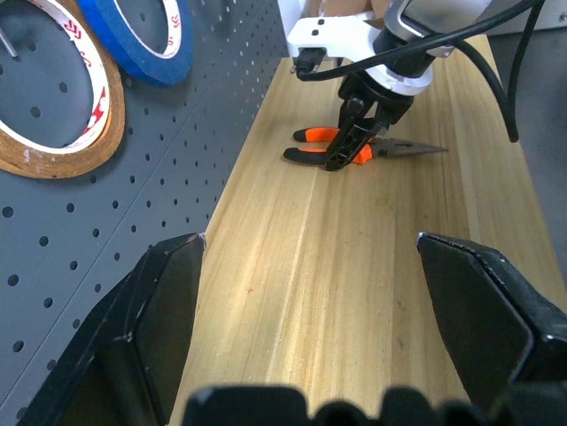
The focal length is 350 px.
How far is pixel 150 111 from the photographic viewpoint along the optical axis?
258mm

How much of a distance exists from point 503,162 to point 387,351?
217 mm

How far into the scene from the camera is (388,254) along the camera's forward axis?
28.8 cm

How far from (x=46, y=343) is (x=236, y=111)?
29.4cm

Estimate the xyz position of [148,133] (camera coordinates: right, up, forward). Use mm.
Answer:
(-99, 60, 256)

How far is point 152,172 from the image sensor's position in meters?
0.262

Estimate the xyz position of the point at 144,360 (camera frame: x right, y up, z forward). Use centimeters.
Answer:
(-2.6, -2.7, 6.4)

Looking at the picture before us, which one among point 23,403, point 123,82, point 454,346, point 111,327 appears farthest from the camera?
point 123,82

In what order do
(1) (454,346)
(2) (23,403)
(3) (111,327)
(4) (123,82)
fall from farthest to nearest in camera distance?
(4) (123,82) > (2) (23,403) > (1) (454,346) > (3) (111,327)

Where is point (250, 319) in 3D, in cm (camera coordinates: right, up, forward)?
(-2.5, -8.0, 26.7)

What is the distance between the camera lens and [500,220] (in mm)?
286

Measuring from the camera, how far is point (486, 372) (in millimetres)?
72

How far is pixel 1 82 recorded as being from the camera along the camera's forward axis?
0.161 metres

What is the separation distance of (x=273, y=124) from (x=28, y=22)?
11.00 inches

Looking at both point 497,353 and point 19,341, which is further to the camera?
point 19,341

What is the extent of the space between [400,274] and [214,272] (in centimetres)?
15.3

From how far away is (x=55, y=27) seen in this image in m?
0.187

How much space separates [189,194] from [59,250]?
0.134 meters

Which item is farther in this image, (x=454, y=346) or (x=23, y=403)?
(x=23, y=403)

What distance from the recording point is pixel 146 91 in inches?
10.00

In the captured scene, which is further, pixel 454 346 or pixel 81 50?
pixel 81 50

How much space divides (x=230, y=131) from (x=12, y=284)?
0.854 ft

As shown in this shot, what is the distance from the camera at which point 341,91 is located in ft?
0.979
